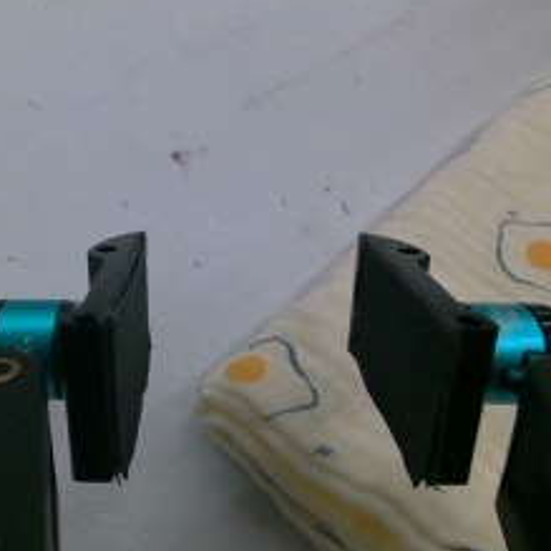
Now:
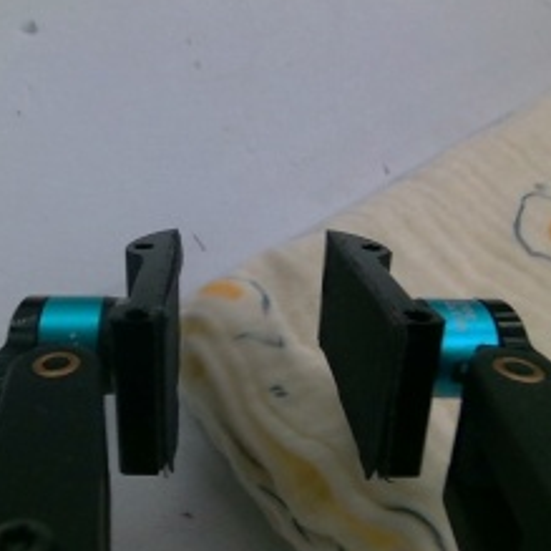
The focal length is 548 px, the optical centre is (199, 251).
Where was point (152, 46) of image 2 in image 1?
out of view
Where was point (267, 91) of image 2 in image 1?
[96, 6]
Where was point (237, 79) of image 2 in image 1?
[72, 0]
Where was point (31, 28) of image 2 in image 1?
out of view
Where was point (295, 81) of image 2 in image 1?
out of view
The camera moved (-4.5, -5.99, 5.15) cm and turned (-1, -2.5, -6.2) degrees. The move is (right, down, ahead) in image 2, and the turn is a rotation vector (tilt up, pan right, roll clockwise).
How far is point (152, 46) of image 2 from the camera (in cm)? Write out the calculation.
In image 1: out of view, so can't triangulate
Estimated depth ≈ 18.9 cm
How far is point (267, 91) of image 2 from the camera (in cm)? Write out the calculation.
In image 1: (96, 6)
Lens distortion: small
With the camera's turn undone = (96, 6) rotated by (1, 2.5, 6.2) degrees = (147, -12)
Disparity in x = 147 - 267 = -120 px
Pixels from centre = 147 - 199 = -52 px
Depth = (focal length · move right - pixels from centre · move ahead) / disparity = (548 · (-4.5) - (-52) · 5.15) / (-120) = (-2466 - (-267.8)) / (-120) = -2198.2 / (-120) = 18.3 cm
